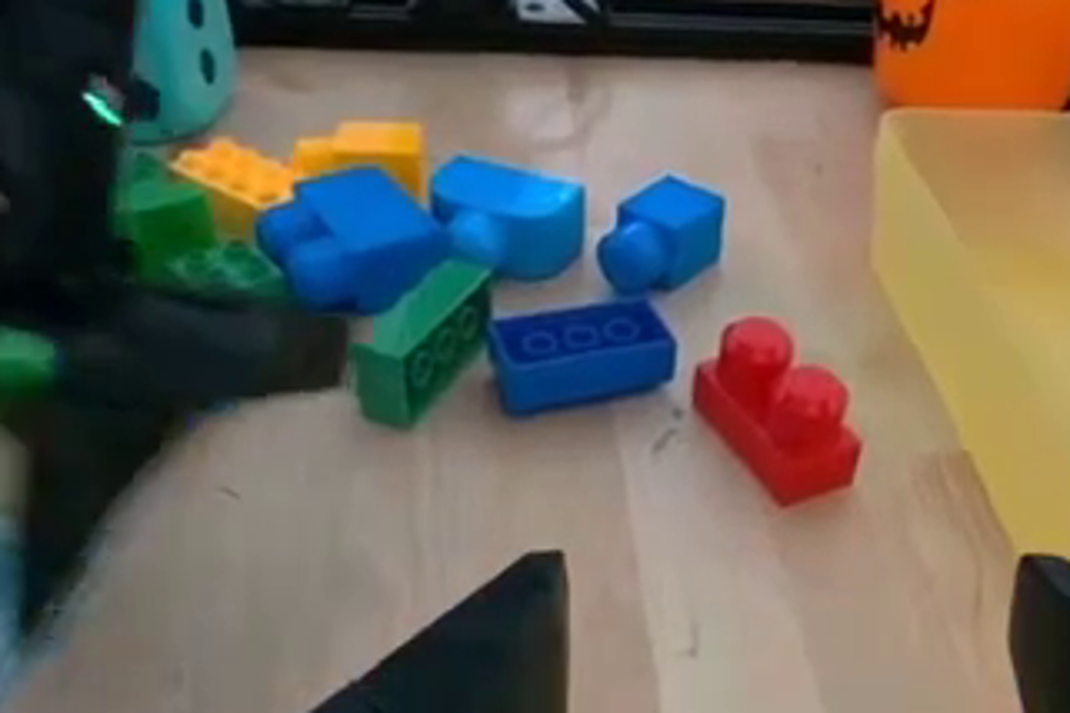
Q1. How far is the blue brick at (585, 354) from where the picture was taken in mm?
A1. 381 mm

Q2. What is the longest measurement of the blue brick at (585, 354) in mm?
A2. 65 mm

